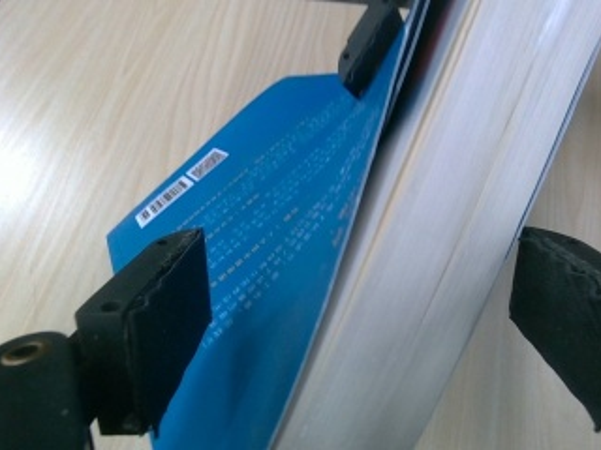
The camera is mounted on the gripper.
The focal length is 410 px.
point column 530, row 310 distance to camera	9 cm
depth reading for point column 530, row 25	9 cm
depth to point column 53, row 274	29 cm
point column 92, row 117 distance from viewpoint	34 cm
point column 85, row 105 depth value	34 cm
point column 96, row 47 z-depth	37 cm
